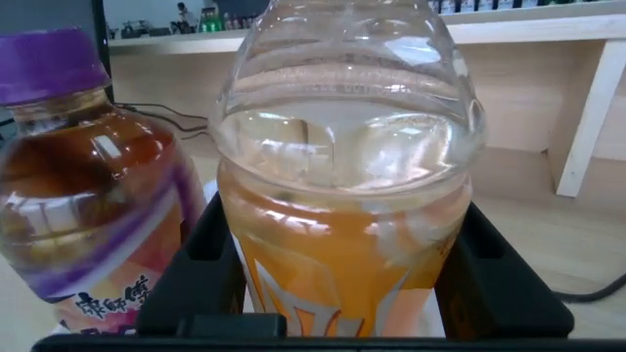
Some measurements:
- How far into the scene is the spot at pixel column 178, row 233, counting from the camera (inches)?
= 4.1
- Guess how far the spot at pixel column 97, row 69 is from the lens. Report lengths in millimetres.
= 93
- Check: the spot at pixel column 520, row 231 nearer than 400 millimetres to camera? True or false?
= true
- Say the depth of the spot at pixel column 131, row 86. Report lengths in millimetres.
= 726
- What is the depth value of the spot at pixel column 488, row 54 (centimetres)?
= 37.6
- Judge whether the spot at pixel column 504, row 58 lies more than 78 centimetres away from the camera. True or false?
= false
